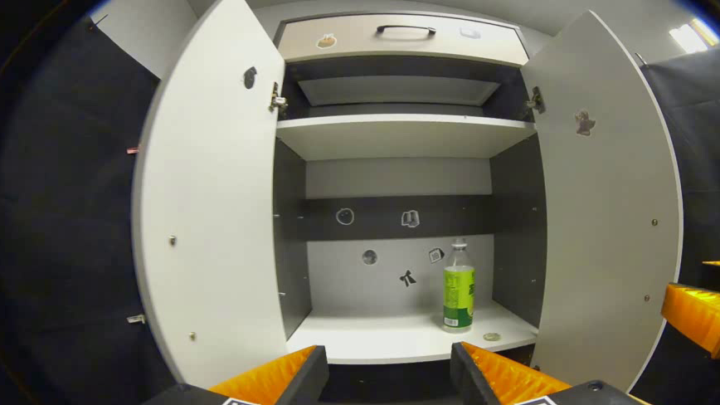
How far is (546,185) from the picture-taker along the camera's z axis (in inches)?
15.56

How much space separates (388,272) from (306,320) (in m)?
0.258

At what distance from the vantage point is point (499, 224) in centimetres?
61.6

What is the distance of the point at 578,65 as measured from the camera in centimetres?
24.6

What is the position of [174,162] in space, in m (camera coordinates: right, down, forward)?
(-0.165, -0.044, 0.192)

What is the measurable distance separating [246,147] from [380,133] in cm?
26.7

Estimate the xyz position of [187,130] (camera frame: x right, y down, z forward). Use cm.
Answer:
(-16.6, -8.0, 20.7)

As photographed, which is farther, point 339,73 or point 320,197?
point 320,197

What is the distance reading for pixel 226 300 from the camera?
254 millimetres

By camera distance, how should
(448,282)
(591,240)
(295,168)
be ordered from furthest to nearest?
(295,168)
(448,282)
(591,240)

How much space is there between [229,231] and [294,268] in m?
0.308

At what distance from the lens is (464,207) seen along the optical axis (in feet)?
2.211

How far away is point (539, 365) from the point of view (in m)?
0.321

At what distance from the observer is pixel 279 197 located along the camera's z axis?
491mm

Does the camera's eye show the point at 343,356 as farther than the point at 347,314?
No

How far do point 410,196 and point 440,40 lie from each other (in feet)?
1.460

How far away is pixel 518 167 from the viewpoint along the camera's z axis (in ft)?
1.696

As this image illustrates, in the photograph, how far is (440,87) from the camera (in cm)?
58.4

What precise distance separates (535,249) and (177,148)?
588 millimetres

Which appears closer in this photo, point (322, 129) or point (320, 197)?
point (322, 129)

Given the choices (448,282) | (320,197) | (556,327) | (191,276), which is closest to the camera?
(191,276)

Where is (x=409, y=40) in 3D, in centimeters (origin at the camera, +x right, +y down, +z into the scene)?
(8.5, -36.8, 42.8)

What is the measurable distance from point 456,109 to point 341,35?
0.410m
